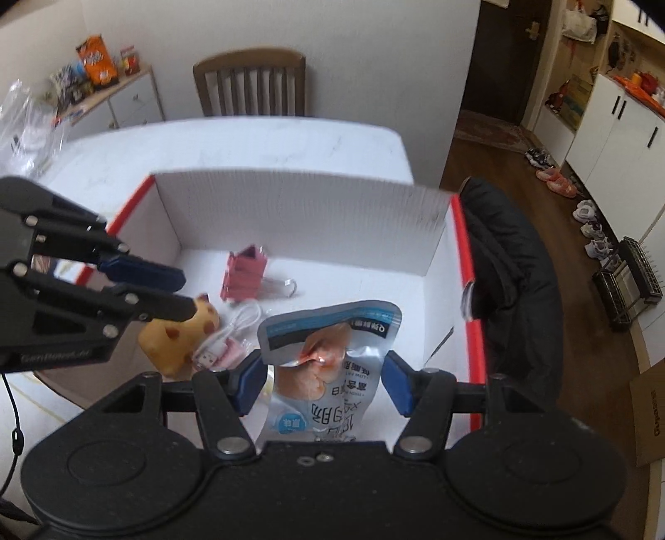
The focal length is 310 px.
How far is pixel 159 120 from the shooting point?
1.115 meters

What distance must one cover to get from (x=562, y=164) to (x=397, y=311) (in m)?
2.554

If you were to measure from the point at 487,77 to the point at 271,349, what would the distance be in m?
2.922

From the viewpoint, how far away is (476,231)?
0.362 m

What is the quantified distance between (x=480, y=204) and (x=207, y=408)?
409mm

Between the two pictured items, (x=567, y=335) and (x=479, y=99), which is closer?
(x=567, y=335)

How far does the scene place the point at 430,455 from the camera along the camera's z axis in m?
0.053

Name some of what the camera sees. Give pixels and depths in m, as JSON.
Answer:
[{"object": "dark jacket", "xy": [515, 266], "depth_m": 0.288}, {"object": "white worktop", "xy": [258, 141], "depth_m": 0.475}, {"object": "wooden chair", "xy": [249, 83], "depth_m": 1.010}]

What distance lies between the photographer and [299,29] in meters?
0.820

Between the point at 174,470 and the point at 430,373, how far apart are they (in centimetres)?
8.4

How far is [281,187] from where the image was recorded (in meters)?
0.250

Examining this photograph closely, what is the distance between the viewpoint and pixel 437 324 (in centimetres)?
23.3

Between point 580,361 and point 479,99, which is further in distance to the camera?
point 479,99

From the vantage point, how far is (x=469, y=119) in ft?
7.155

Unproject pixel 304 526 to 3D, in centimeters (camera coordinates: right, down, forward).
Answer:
(-0.3, 3.7, 3.7)

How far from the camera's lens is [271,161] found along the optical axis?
1.428 feet

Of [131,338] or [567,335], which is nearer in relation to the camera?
[131,338]

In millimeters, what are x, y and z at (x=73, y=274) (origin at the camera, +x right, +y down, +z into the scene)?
(-340, -14, 313)
